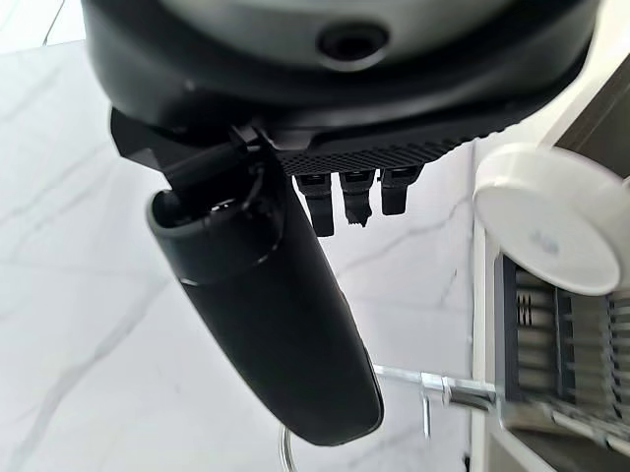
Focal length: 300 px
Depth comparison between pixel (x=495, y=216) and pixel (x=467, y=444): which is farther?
Pixel (x=467, y=444)
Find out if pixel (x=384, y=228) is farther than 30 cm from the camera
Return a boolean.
True
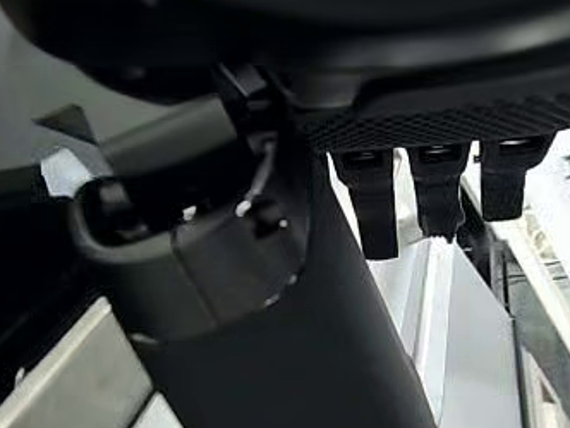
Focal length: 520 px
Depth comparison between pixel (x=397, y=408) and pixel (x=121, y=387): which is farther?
Pixel (x=121, y=387)
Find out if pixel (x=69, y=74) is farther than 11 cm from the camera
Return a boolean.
False
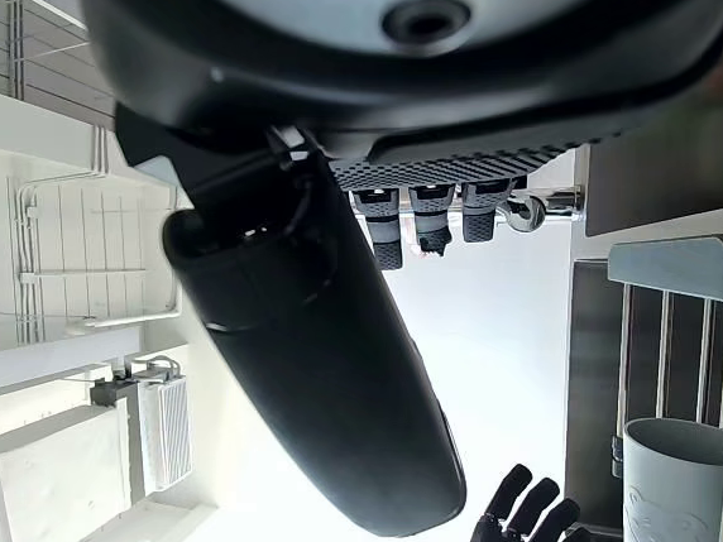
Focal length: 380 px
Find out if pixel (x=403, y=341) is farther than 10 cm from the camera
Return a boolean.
False
